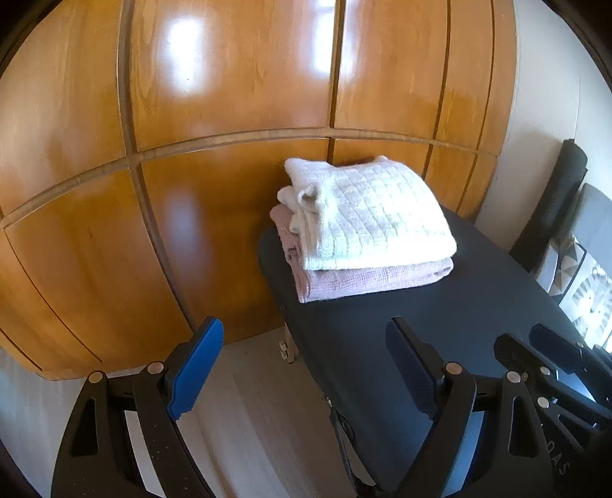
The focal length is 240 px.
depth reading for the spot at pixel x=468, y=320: 24.1 centimetres
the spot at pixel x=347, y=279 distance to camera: 27.4 centimetres
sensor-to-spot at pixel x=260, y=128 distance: 35.1 centimetres
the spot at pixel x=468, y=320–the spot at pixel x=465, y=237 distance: 23.1 centimetres
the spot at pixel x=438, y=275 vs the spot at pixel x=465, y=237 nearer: the spot at pixel x=438, y=275
